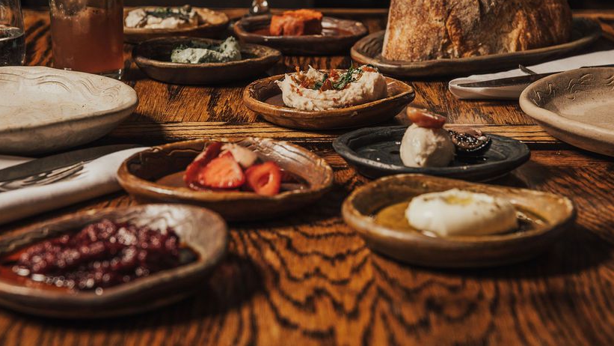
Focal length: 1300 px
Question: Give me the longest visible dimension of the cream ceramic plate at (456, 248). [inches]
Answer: 5.5 inches

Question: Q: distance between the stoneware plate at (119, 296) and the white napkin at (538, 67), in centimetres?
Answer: 55.7 centimetres

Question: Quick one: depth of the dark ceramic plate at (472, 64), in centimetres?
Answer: 121.2 centimetres

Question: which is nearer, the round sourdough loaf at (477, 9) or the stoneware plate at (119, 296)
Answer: the stoneware plate

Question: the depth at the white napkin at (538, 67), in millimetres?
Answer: 1200 millimetres

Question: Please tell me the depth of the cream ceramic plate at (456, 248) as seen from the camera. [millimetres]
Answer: 807 millimetres

